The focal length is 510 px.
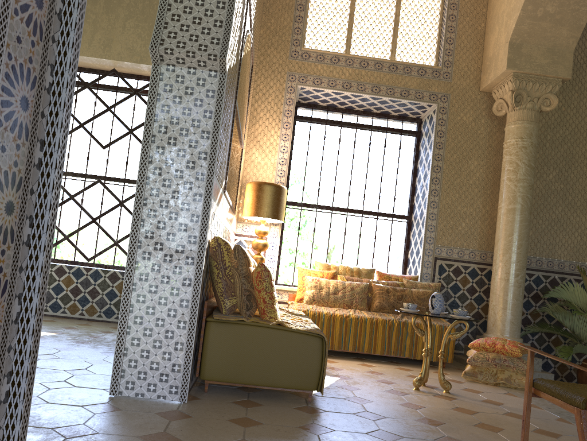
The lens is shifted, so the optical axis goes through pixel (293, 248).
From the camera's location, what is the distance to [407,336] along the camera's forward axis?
27.9 ft

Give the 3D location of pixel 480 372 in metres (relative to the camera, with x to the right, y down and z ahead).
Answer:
(2.79, 1.85, 7.57)

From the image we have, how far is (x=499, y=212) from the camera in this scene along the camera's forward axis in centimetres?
943

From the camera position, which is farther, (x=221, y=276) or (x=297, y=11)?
(x=297, y=11)

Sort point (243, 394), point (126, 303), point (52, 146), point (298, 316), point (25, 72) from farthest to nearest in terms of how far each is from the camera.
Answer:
point (298, 316), point (243, 394), point (126, 303), point (52, 146), point (25, 72)

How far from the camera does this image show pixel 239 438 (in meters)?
3.86

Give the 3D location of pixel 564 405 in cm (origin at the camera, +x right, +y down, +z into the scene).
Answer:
(202, 116, 378)

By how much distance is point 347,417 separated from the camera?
4799mm

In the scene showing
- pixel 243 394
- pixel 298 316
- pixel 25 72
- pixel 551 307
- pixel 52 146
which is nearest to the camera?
pixel 25 72

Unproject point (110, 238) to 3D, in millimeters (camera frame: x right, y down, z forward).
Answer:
(-3577, -213, 9944)

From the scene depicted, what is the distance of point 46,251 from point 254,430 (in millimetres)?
3186

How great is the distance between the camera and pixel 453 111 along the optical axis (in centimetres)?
1012

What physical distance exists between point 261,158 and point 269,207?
159 cm

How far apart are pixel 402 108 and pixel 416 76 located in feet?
2.31

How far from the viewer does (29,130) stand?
1176mm

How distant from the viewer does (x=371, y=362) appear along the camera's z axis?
27.5 ft

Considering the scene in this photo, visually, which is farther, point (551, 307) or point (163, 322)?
point (551, 307)

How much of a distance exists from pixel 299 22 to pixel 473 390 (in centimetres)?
745

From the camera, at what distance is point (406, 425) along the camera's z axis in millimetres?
4771

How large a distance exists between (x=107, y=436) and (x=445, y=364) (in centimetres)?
681

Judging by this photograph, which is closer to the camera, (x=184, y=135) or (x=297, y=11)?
(x=184, y=135)

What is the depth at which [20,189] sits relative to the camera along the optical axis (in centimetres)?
116

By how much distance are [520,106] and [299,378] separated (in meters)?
7.06
